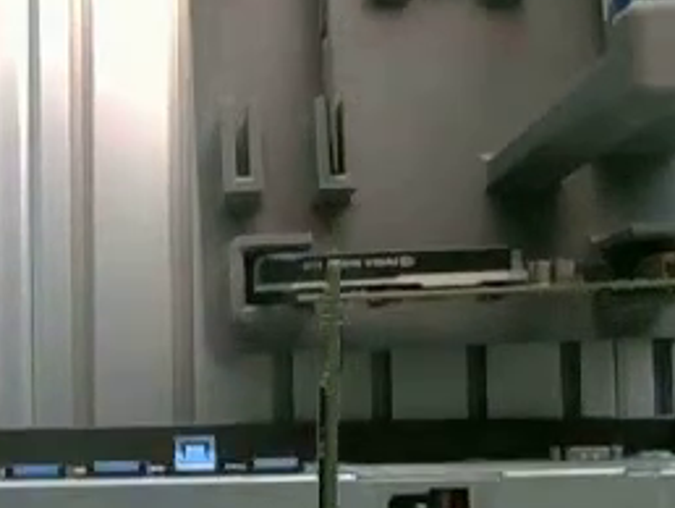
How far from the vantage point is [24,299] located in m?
0.403

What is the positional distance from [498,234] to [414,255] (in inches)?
3.59

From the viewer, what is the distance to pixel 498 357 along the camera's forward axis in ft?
1.405

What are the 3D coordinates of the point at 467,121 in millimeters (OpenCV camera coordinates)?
(52, -52, 435)

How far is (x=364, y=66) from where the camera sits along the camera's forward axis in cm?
43.3

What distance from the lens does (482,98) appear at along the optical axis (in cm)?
43.8

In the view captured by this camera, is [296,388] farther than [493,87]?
No

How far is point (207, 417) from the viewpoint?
0.404 meters

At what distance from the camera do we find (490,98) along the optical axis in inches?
17.27

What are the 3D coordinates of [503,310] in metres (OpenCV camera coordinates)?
(0.067, 0.024, 0.426)

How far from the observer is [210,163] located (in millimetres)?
418

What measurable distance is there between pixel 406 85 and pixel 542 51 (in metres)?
0.059

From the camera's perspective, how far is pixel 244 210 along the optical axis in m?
0.412

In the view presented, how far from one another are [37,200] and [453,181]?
0.548ft

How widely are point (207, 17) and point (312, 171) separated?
0.249ft

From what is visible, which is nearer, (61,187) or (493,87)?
(61,187)

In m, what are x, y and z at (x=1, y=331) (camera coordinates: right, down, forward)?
(-0.132, 0.030, 0.399)

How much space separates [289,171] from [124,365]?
0.101 meters

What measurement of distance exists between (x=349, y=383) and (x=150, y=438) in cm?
8.4

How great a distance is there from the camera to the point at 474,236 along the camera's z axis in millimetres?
427
